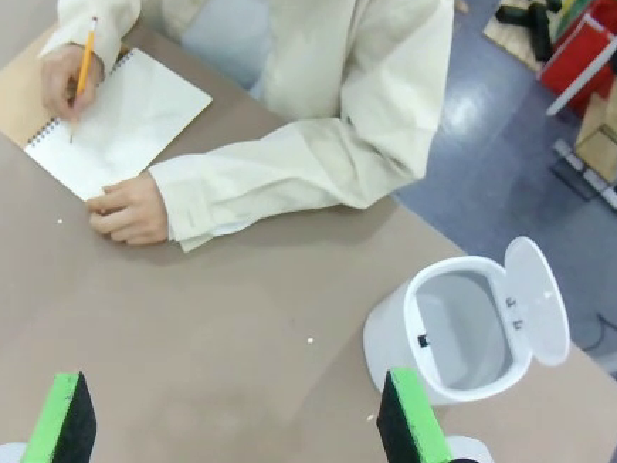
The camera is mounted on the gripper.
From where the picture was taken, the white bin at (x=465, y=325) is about 21.4 inches away.
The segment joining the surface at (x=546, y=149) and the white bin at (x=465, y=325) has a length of 64.0 inches.
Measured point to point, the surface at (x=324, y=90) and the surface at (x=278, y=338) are 11.7 inches apart.
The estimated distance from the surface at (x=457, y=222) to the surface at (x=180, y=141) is 49.6 inches.
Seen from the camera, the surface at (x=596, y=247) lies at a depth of 70.5 inches.
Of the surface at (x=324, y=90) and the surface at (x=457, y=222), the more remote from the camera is the surface at (x=457, y=222).
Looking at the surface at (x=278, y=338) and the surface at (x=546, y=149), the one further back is the surface at (x=546, y=149).
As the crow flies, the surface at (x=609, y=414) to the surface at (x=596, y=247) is 54.9 inches.
